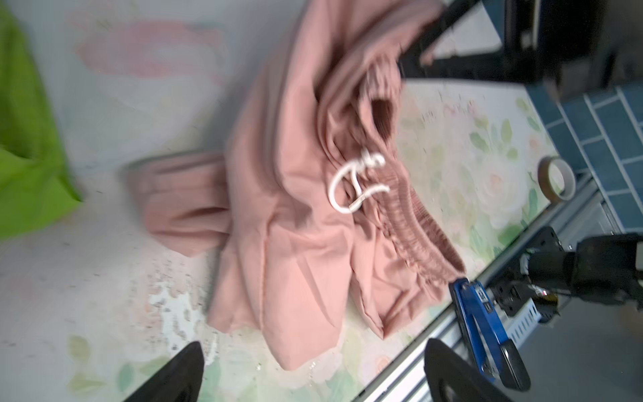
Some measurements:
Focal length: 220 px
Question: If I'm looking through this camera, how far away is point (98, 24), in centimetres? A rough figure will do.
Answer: It's about 28 cm away.

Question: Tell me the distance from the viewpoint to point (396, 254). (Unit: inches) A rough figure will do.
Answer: I'd estimate 11 in.

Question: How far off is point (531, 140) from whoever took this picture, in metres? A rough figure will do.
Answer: Looks like 0.49 m.

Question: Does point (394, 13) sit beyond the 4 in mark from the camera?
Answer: yes

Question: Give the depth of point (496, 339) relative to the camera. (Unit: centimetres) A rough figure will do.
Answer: About 33 cm.

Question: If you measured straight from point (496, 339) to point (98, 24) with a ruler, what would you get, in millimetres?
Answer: ~663 mm

